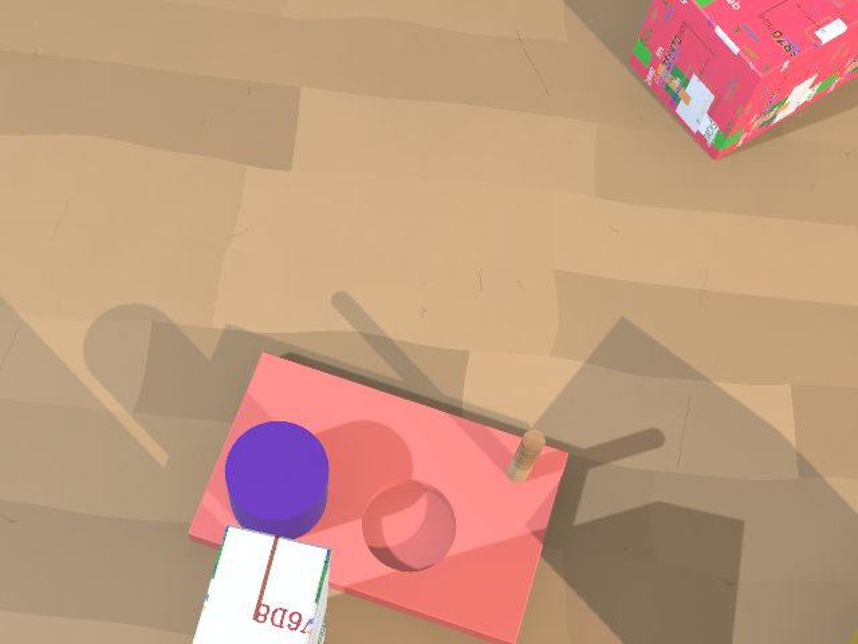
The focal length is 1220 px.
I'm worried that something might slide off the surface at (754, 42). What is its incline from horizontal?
about 0 deg

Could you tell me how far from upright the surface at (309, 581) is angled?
about 90 deg

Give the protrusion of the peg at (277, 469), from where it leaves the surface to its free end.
about 3 centimeters

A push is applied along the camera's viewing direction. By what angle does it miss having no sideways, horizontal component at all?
about 25 deg

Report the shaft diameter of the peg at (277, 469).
about 4 centimeters

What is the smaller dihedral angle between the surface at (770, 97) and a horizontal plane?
about 90 deg

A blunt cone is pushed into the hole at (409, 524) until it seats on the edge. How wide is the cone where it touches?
about 4 centimeters

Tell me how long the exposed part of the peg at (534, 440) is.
about 4 centimeters

